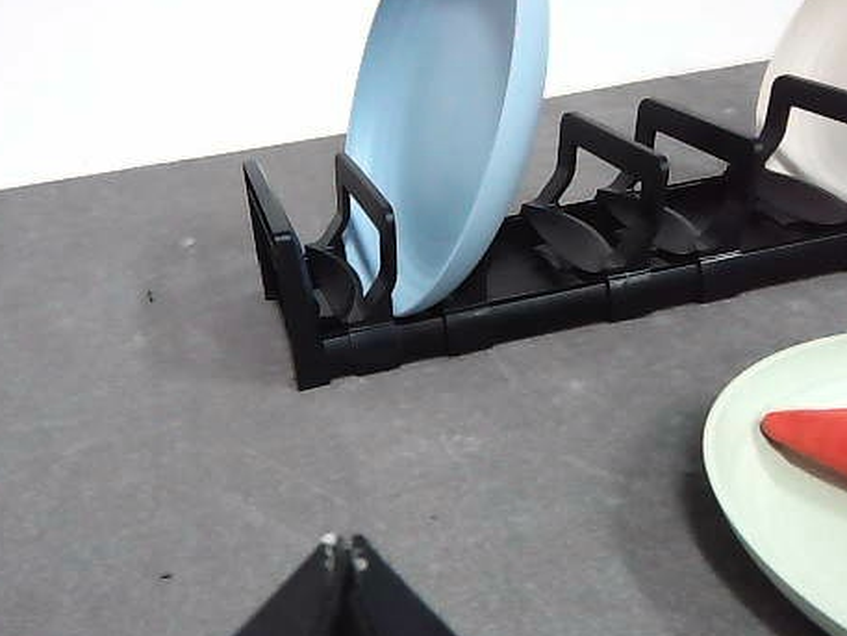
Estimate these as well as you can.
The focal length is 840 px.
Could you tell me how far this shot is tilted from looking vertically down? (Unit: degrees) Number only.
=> 62
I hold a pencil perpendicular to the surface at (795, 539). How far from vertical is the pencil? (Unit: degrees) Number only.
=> 2
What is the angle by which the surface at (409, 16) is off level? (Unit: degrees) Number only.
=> 85
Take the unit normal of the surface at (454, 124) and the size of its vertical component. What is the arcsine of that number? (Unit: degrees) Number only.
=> 23
